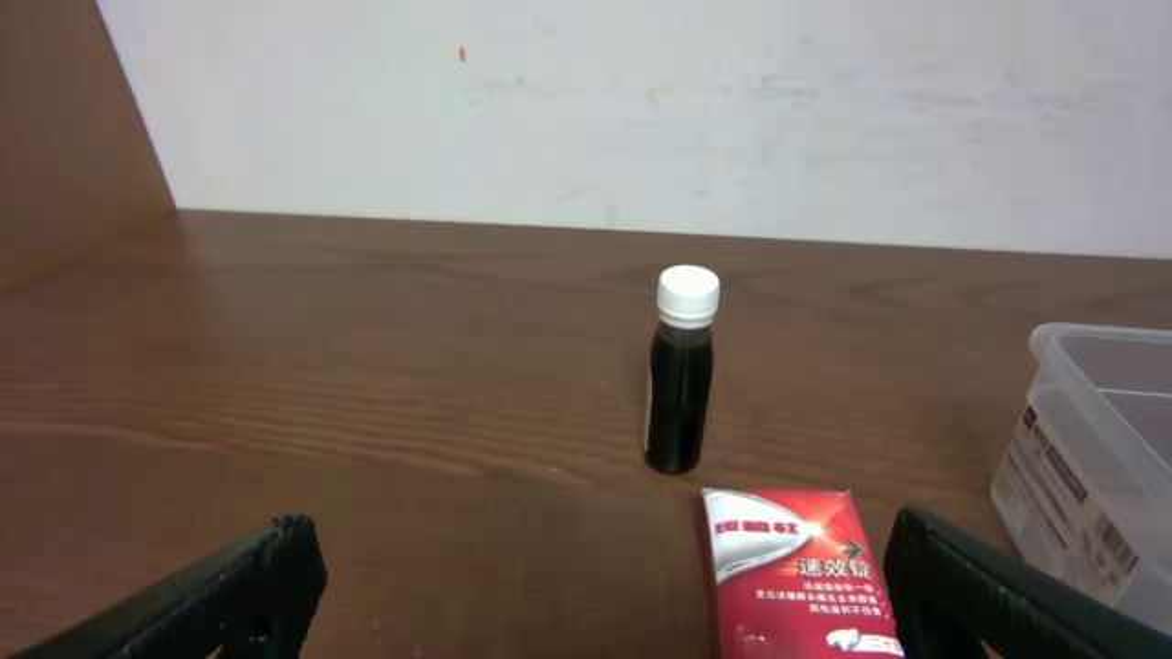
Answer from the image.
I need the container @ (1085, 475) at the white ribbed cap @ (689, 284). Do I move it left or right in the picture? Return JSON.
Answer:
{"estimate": "left"}
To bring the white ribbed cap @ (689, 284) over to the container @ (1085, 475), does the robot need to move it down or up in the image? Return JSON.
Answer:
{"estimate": "down"}
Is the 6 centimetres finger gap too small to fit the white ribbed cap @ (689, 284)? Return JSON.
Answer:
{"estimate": false}
